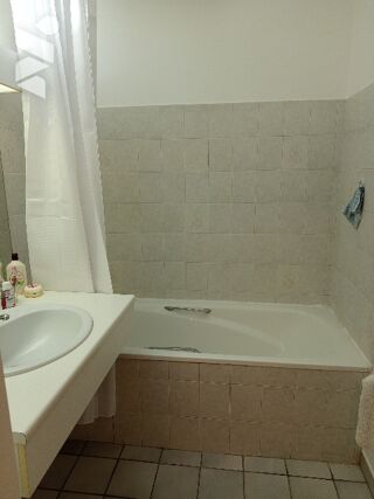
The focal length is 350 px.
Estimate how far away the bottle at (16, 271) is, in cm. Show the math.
Edge pixels: (15, 252), (18, 295)
Physical size ≈ 19.5 cm
Size in the image = √((18 - 15)² + (295 - 252)²) = 43 px
Depth = focal length × physical size / size in the image = 350 × 19.5 / 43 = 158.7 cm
